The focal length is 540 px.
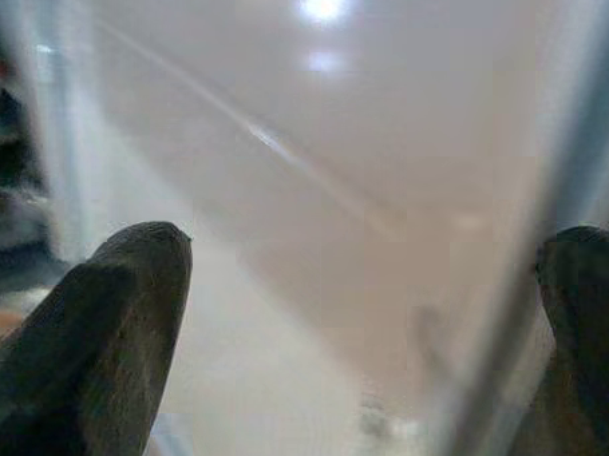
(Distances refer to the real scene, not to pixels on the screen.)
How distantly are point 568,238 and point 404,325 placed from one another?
102mm

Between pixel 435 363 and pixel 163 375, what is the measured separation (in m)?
0.114

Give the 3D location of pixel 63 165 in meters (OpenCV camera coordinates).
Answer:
(-0.237, -0.062, 0.537)

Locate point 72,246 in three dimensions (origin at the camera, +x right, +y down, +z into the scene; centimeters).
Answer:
(-26.2, 2.1, 62.0)

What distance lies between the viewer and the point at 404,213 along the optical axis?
17.4 cm

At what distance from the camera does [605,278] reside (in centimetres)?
7.9

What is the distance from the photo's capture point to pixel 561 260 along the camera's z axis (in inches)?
3.62

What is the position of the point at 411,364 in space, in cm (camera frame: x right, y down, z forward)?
(3.8, 4.8, 19.2)

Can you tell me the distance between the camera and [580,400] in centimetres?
8.8

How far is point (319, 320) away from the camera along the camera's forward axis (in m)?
0.240

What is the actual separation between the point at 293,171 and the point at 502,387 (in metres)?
0.118

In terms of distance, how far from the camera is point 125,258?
0.255 ft

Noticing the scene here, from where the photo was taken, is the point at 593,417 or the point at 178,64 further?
the point at 178,64

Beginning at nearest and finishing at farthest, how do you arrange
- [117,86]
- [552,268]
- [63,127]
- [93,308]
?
[93,308] → [552,268] → [117,86] → [63,127]

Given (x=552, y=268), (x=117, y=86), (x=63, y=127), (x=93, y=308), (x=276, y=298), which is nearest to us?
(x=93, y=308)

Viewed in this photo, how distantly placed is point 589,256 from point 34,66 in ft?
1.796

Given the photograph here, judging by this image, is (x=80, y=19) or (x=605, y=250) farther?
(x=80, y=19)

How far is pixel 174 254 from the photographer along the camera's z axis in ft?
0.304

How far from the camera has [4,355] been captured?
0.062 meters

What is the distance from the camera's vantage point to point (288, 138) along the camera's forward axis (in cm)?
22.4

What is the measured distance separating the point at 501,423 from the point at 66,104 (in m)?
0.470

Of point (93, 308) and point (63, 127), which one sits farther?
point (63, 127)

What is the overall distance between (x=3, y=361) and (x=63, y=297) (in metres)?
0.010
